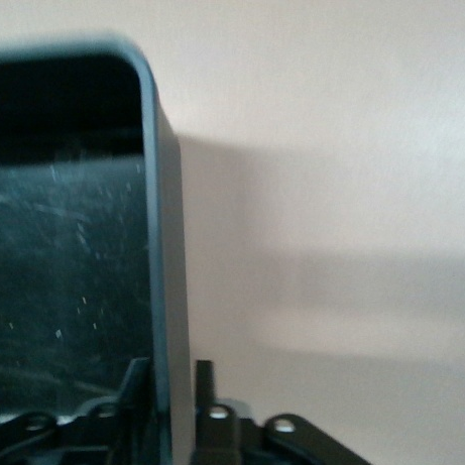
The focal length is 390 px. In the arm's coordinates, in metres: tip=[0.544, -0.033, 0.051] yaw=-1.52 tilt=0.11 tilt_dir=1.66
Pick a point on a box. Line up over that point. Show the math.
Box: pixel (161, 253)
Spot straight below the gripper: (174, 385)
Offset right in the image ≈ 0.004 m
Offset up in the image ≈ 0.062 m
Image right, in the arm's axes = (cos(yaw), sin(yaw)) = (cos(-1.52), sin(-1.52)) = (0.051, -0.999)
Image up, in the arm's axes = (-sin(yaw), cos(yaw)) = (0.999, 0.051)
Move = offset right × image right + offset up × image up = 0.004 × (0.051, -0.999) + 0.062 × (0.999, 0.051) = (0.062, -0.001) m
New position = tip + move = (0.544, -0.033) + (0.062, -0.001) = (0.606, -0.034) m
Length of the move = √(0.062² + (-0.001)²) = 0.062 m
Lined up to begin with (within 0.02 m)? 0.062 ≥ 0.02, so no
